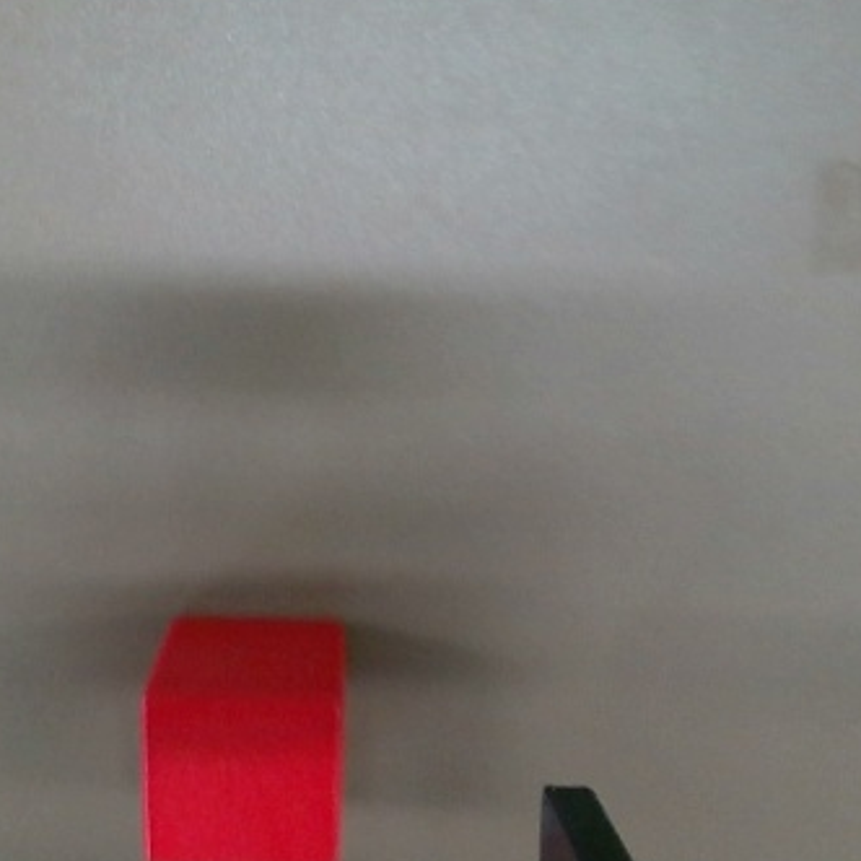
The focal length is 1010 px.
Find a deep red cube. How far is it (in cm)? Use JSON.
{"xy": [242, 704], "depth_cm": 24.4}
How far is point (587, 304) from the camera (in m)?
0.27
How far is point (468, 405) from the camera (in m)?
0.27
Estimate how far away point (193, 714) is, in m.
0.24
